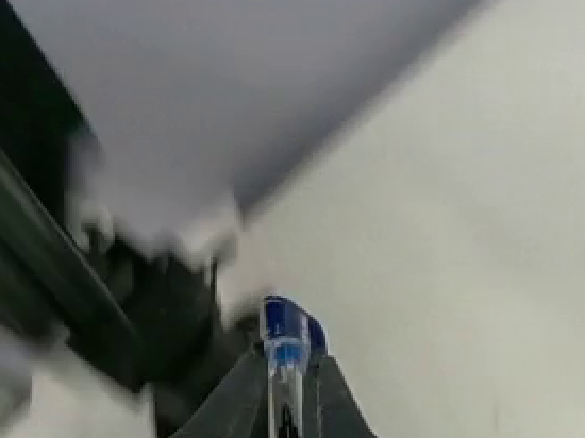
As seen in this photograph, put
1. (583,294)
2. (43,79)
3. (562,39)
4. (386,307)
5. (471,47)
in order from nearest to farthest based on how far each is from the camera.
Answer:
(43,79)
(583,294)
(386,307)
(562,39)
(471,47)

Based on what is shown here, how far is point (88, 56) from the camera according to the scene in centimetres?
73.3

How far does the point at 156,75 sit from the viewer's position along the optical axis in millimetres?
751

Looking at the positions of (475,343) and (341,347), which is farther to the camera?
(341,347)

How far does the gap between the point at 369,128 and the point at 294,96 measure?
0.106 m

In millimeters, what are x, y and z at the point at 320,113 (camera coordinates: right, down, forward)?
(26, -98, 794)

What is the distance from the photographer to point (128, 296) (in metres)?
0.461

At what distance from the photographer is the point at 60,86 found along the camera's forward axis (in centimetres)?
19.9

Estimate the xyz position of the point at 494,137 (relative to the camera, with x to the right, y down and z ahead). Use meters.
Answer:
(0.137, -0.055, 0.566)

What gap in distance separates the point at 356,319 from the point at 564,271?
14.7 cm

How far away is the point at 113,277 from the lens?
1.517ft

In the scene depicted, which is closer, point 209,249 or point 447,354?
point 447,354

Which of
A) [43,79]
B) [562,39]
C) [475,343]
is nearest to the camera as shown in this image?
[43,79]

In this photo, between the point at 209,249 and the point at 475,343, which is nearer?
the point at 475,343

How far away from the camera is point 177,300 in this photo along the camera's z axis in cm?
47.0

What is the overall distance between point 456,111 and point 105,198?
13.51 inches

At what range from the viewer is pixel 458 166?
57.3 cm

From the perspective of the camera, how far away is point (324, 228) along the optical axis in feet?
2.106

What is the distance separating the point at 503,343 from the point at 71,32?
1.551ft

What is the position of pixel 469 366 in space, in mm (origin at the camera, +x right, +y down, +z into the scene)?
(93, 78, 436)

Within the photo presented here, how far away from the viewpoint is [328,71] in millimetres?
782

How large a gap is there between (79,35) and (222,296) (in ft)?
0.838

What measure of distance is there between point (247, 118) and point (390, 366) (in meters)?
0.366
